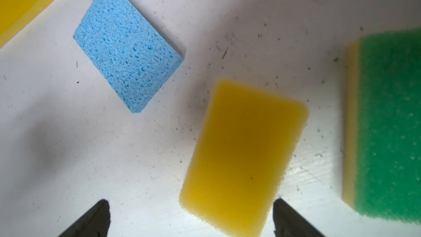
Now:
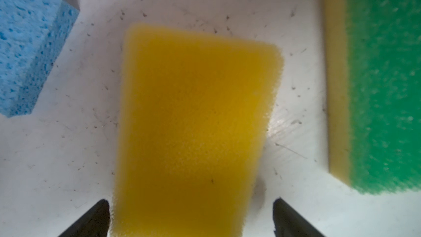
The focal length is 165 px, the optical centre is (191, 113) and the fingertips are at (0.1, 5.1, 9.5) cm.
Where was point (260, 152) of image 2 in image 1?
[285, 168]
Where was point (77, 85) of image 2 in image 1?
[171, 101]
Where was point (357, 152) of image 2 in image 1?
[359, 184]
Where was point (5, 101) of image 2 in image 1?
[134, 103]
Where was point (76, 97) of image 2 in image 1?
[169, 108]
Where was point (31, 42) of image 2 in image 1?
[157, 75]
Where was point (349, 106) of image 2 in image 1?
[356, 150]
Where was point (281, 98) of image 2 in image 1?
[307, 136]
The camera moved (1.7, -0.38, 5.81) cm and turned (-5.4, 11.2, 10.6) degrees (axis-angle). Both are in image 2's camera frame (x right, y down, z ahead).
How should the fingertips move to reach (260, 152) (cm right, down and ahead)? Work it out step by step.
Same point in image 1: (285, 168)
Lens distortion: small, but non-square pixels can throw off triangulation
Depth: about 10.2 cm
Right of the camera: about 4.3 cm
Down from the camera: about 2.2 cm
From the fingertips = (right, down, depth) - fingertips = (4.3, 2.2, 10.2) - (0.1, 5.1, 9.5) = (4.2, -2.9, 0.7) cm
Is that point where the fingertips would close? no
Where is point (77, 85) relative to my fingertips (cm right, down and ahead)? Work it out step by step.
Same point in image 1: (171, 101)
Lens distortion: small
Without the rotation = (171, 101) rotated by (5.4, -11.2, -10.6) degrees = (133, 92)
Shift in x = 133 - 77 = 56 px
Pixels from centre = 133 - 191 = -58 px
Depth = (focal length * move right - pixels from centre * move ahead) / shift = (165 * 1.7 - (-58) * 5.81) / 56 = (280.5 - (-336.98)) / 56 = 617.48 / 56 = 11.0 cm
Right of the camera = (x - centre x) * depth / focal length = (77 - 191) * 11.0 / 165 = -7.6 cm
Down from the camera = (y - centre y) * depth / focal length = (85 - 113) * 11.0 / 165 = -1.9 cm
From the fingertips = (right, down, depth) - fingertips = (-7.6, -1.9, 11.0) - (0.1, 5.1, 9.5) = (-7.7, -7.0, 1.5) cm
Is that point where the fingertips would close? no
